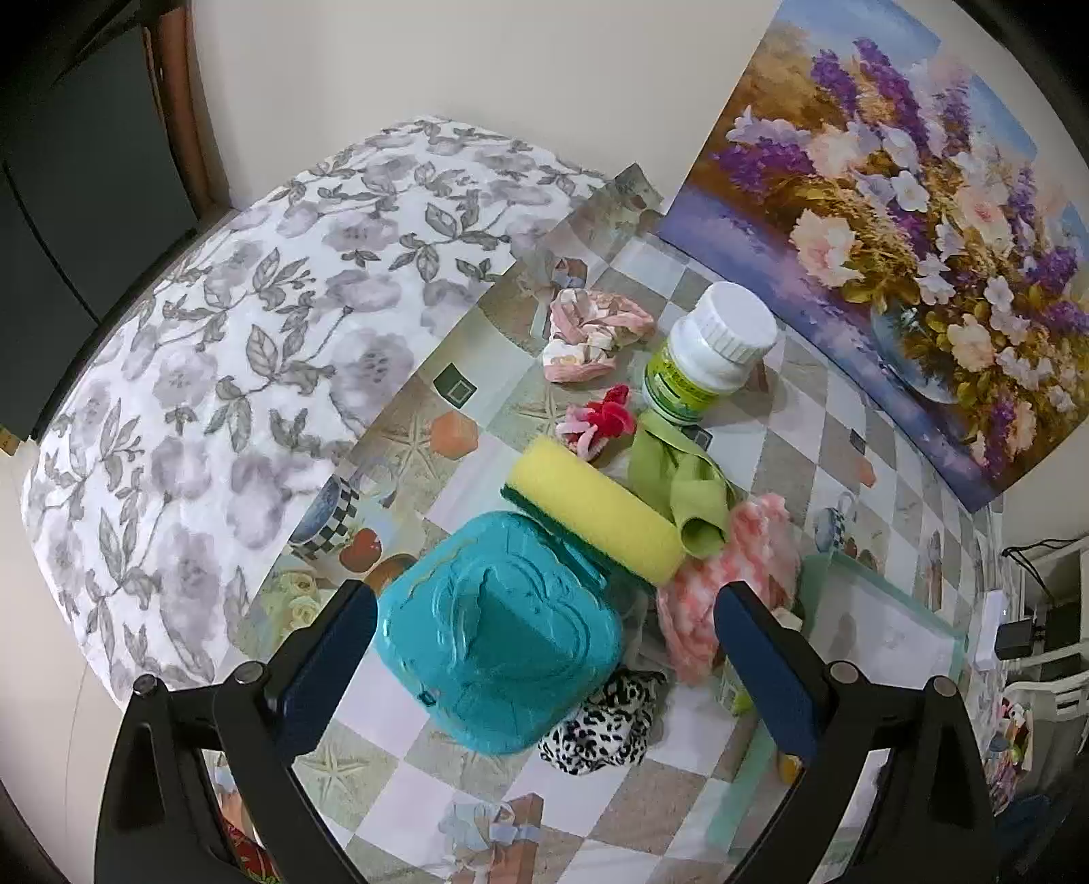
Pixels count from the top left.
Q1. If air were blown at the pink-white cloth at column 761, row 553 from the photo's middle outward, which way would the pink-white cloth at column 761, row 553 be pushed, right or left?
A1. Right

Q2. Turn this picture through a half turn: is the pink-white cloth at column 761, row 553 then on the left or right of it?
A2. Left

